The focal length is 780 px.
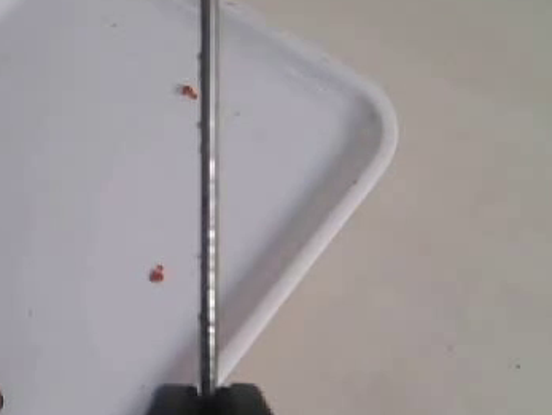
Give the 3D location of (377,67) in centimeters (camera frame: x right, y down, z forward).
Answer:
(4.1, -5.7, 32.8)

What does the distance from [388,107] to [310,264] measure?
0.237ft

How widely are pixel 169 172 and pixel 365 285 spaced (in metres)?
0.087

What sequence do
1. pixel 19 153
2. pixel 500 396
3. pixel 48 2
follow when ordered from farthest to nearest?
pixel 48 2, pixel 19 153, pixel 500 396

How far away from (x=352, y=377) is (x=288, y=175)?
0.081 m

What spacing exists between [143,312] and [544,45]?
0.640 ft

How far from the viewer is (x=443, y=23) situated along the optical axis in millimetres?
338

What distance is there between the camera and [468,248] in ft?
0.975

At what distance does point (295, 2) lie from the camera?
0.341m

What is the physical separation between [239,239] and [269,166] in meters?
0.033

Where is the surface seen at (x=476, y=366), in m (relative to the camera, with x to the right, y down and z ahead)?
(0.069, 0.055, 0.280)

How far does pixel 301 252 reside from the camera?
0.948 feet

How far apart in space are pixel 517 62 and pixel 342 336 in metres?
0.136

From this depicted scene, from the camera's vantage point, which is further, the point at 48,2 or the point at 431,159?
the point at 48,2

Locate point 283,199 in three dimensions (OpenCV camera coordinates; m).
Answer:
(0.003, -0.003, 0.302)

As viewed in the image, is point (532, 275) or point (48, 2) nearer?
point (532, 275)

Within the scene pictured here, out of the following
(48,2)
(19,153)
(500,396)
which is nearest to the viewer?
(500,396)

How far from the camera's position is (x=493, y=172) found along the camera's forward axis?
0.310m

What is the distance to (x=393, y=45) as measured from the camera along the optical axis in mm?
333

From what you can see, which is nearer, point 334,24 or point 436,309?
point 436,309

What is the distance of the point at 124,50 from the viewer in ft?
1.073

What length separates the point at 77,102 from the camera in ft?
1.038

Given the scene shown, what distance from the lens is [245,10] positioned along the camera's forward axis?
13.09 inches
